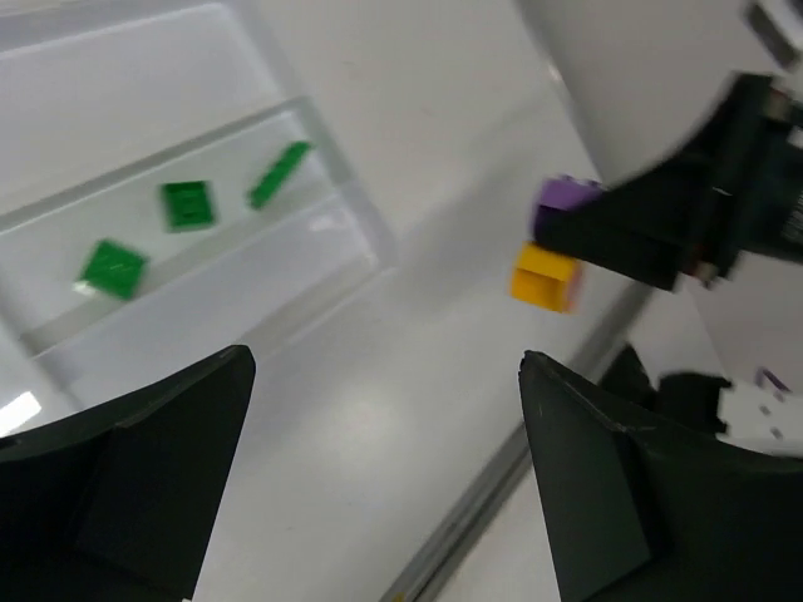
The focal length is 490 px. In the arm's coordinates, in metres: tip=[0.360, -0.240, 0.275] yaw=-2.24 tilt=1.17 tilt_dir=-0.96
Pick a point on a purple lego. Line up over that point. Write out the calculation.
Purple lego: pixel (565, 193)
Spot straight below the gripper: (196, 385)
Gap right in the picture ~ 0.147 m
Gap up in the picture ~ 0.106 m
Picture right, in the arm's axes = (cos(yaw), sin(yaw)) = (cos(-2.24), sin(-2.24)) = (-0.620, -0.784)
Picture up, in the arm's axes = (-sin(yaw), cos(yaw)) = (0.784, -0.620)
Move = gap right * picture right + gap up * picture up = 0.147 * (-0.620, -0.784) + 0.106 * (0.784, -0.620) = (-0.008, -0.181) m
Target = tip + move = (0.360, -0.240) + (-0.008, -0.181) = (0.352, -0.421) m
Distance to move = sqrt((-0.008)**2 + (-0.181)**2) = 0.181 m
Already lined up (within 0.02 m)? 0.181 >= 0.02, so no
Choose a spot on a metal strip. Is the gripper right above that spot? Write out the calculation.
Metal strip: pixel (430, 570)
Spot straight below the gripper: (196, 385)
Gap right in the picture ~ 0.224 m
Gap up in the picture ~ -0.166 m
Picture right, in the arm's axes = (cos(yaw), sin(yaw)) = (cos(-2.24), sin(-2.24)) = (-0.620, -0.784)
Picture up, in the arm's axes = (-sin(yaw), cos(yaw)) = (0.784, -0.620)
Move = gap right * picture right + gap up * picture up = 0.224 * (-0.620, -0.784) + (-0.166) * (0.784, -0.620) = (-0.269, -0.073) m
Target = tip + move = (0.360, -0.240) + (-0.269, -0.073) = (0.091, -0.313) m
Distance to move = sqrt((-0.269)**2 + (-0.073)**2) = 0.279 m
Lined up (within 0.02 m)? 0.279 >= 0.02, so no
